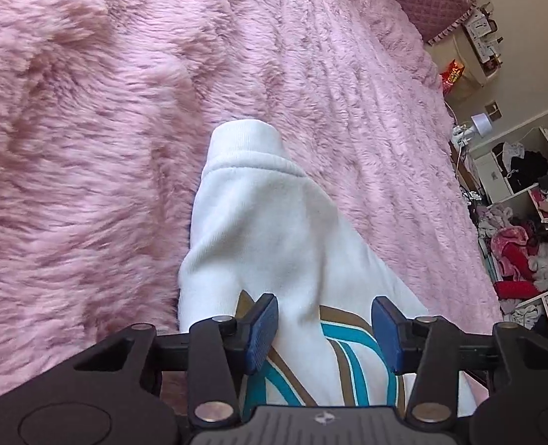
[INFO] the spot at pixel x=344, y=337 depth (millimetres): 174
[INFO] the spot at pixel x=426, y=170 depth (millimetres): 680
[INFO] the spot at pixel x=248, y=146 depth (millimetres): 164
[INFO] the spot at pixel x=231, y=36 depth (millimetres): 258
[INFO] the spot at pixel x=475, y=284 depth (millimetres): 597
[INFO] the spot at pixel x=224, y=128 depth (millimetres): 168
